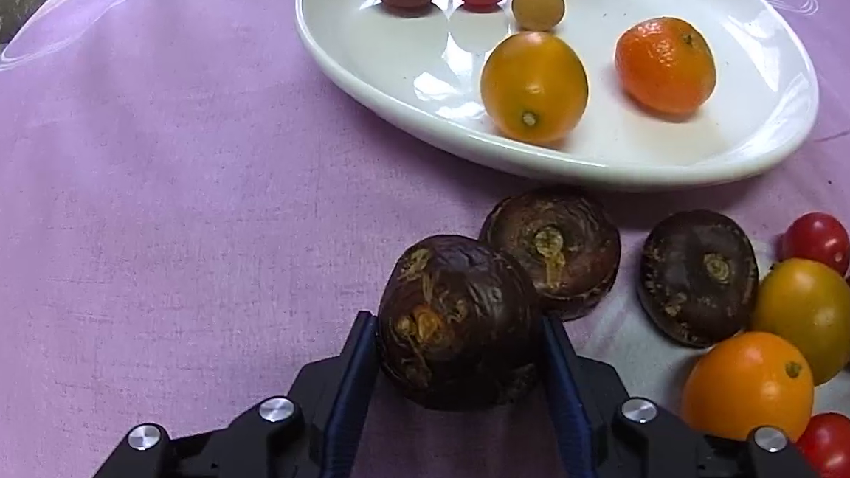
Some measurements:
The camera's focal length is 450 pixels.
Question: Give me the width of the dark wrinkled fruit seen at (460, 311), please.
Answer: Roughly 3.9 centimetres

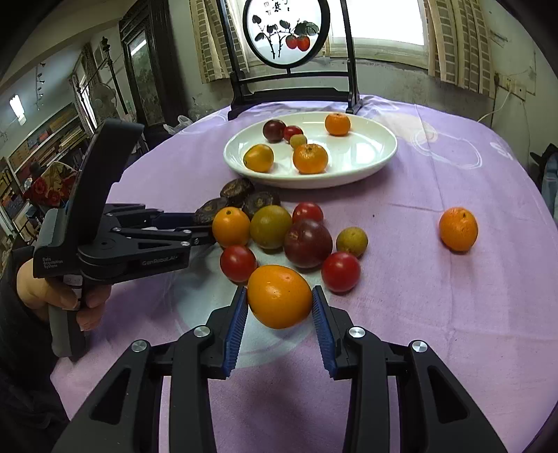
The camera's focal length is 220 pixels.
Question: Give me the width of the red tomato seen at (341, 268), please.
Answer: Roughly 2.8 centimetres

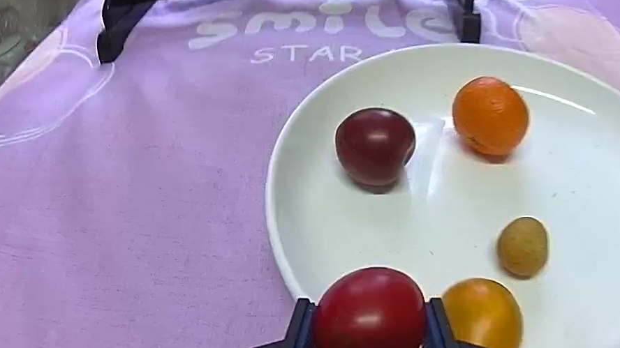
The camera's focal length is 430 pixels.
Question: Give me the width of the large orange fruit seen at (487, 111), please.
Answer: Roughly 4.4 centimetres

